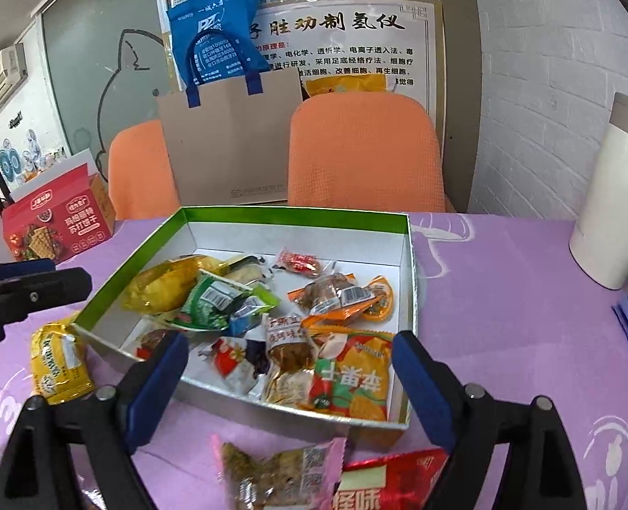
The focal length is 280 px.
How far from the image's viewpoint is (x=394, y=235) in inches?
11.27

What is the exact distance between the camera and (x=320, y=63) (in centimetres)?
76.2

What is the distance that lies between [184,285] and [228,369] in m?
0.089

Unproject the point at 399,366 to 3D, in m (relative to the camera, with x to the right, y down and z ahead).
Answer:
(0.034, 0.043, 0.101)

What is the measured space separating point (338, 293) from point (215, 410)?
134 mm

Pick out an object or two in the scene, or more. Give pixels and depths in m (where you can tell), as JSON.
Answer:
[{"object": "red packet", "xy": [383, 501]}, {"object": "green-rimmed white box", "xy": [296, 213], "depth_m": 0.301}, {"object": "yellow packet", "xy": [60, 359], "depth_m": 0.185}, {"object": "red cracker box", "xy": [58, 222], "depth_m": 0.348}, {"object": "clear orange-edged bag", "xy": [328, 295]}, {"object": "green packet", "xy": [209, 304], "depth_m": 0.221}]

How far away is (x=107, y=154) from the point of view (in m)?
1.064

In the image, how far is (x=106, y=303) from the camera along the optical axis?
0.724 feet

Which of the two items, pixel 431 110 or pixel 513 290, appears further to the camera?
pixel 431 110

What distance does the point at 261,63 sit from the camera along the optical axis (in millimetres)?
641

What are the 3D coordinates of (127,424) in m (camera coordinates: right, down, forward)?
(-0.049, 0.046, 0.053)

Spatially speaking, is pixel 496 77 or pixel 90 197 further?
pixel 496 77

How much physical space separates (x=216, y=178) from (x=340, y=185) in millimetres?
375

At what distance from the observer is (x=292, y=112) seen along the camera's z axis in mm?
667

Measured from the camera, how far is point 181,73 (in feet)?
2.141

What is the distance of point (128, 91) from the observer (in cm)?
86.4

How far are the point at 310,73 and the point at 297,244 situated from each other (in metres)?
0.748

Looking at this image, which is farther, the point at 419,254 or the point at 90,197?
the point at 90,197
